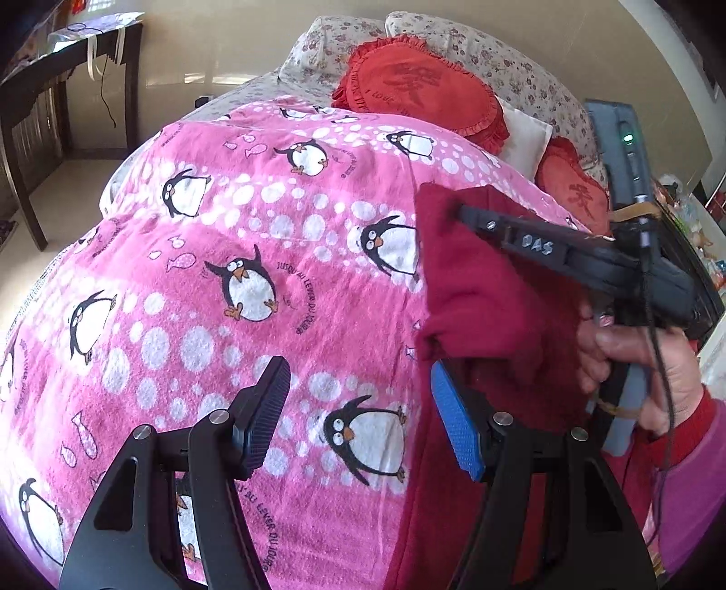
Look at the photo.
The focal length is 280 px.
Which is the far one, the spot at pixel (182, 184) or the dark red garment at (481, 290)? Answer in a sentence.
=> The spot at pixel (182, 184) is the more distant one.
Verify: the pink penguin blanket at (254, 236) has smaller depth from the camera than the spot at pixel (180, 281). (Y/N)
=> N
Which sits closer to the camera, the spot at pixel (527, 95) or the spot at pixel (462, 177), in this frame? Tell me briefly.
=> The spot at pixel (462, 177), it seems.
I want to know how far the spot at pixel (376, 323) is from the camera. Tell me briefly.
=> 18.5 centimetres, roughly.
Checking: how far is the spot at pixel (190, 208) from my camera right now? Tell me briefly.
=> Around 19.7 centimetres.
How far is the spot at pixel (458, 213) from me, looking through this camera? Answer in a sentence.
=> It's about 18.6 centimetres away.
